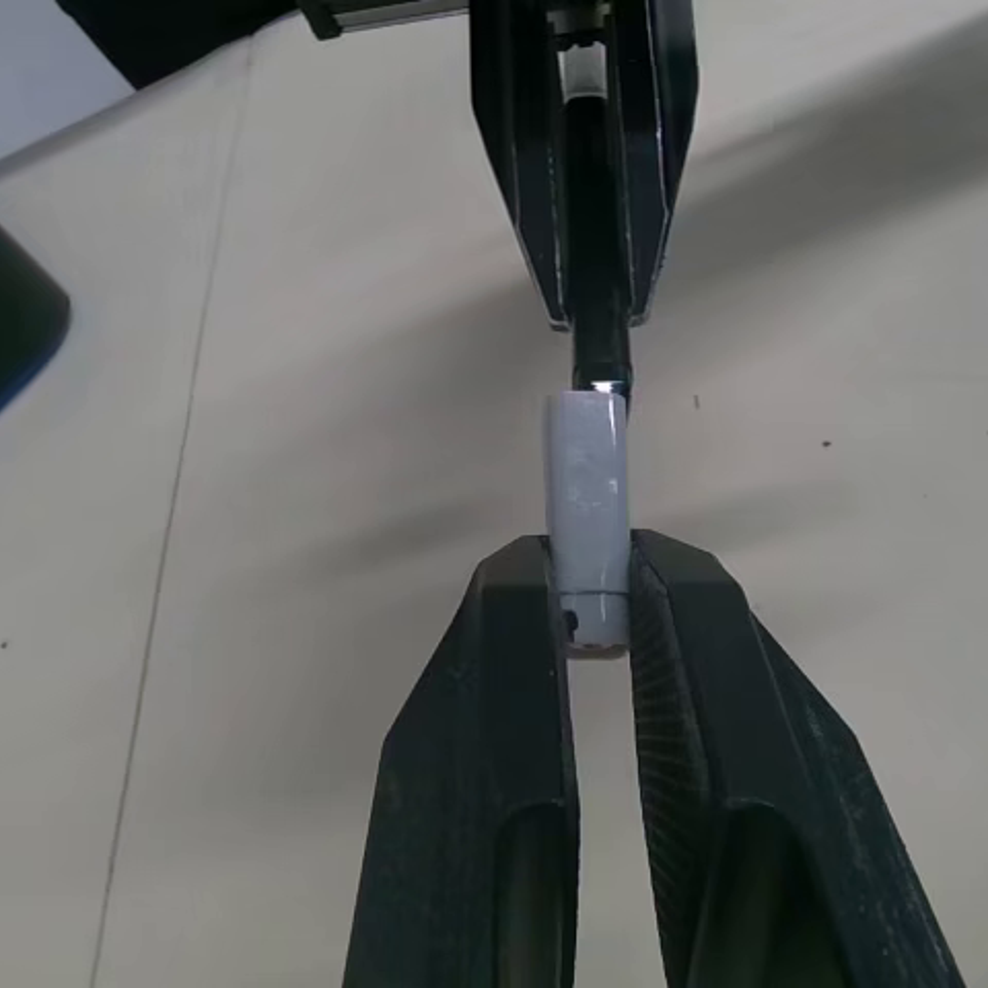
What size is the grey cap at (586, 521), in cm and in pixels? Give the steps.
Physical size ≈ 3.2 cm
Edge pixels: (582, 389), (591, 656)
Size in the image = sqrt((591 - 582)^2 + (656 - 389)^2) = 267 px
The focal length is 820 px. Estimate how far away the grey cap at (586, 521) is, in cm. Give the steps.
Distance = focal length * physical size / size in the image = 820 * 3.2 / 267 = 9.8 cm
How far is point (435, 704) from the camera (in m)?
0.070
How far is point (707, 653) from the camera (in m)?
0.070
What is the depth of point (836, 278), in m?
0.233
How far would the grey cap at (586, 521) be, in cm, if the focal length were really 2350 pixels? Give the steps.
Distance = focal length * physical size / size in the image = 2350 * 3.2 / 267 = 28.2 cm
